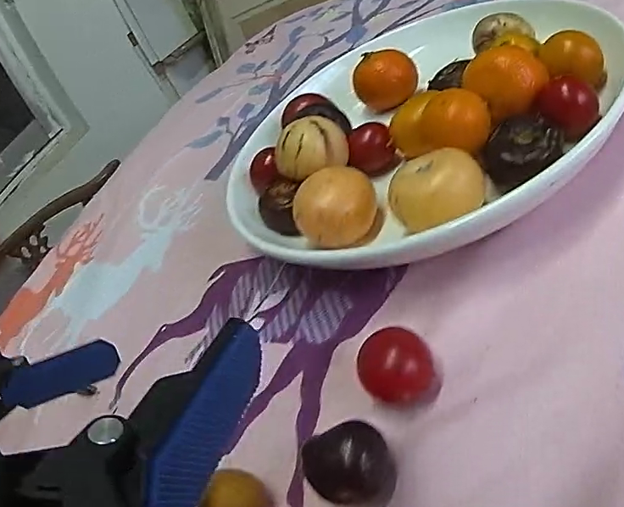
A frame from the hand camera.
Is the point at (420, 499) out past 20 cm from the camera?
No.

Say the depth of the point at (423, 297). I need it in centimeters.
~22.8 cm.

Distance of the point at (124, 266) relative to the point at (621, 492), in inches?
~15.0 in.

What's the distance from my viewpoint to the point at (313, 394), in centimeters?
~22.5 cm.

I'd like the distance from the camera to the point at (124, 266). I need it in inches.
~16.3 in.

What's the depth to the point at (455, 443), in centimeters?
~17.1 cm.

